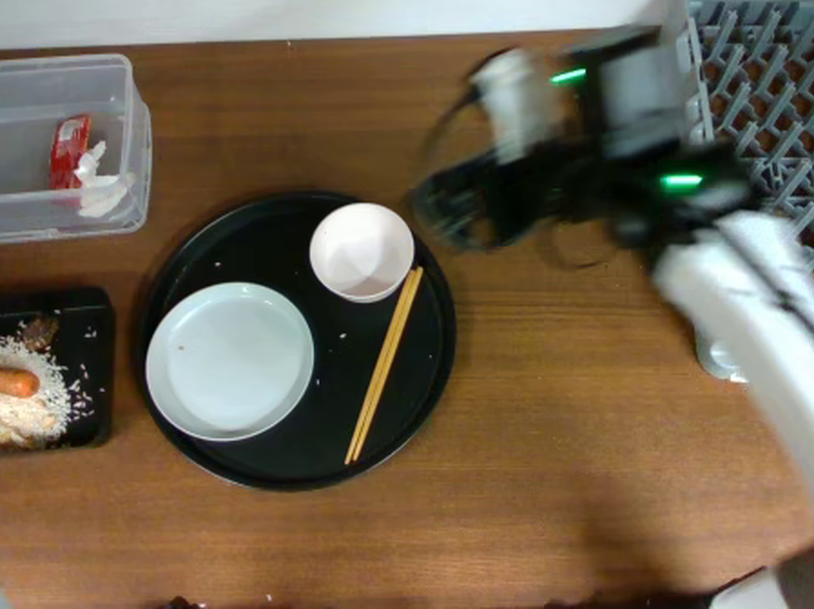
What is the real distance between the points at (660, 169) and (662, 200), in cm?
2.4
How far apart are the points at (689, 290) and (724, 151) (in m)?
0.09
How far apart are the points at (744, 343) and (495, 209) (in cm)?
21.6
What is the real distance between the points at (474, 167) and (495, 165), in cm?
1.6
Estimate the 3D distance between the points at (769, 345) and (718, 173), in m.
0.11
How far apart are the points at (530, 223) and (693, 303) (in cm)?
17.6
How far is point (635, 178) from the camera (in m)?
0.50
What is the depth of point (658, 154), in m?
0.54
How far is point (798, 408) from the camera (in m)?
0.45
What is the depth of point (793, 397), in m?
0.45
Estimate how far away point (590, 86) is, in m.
0.54
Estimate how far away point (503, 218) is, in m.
0.62
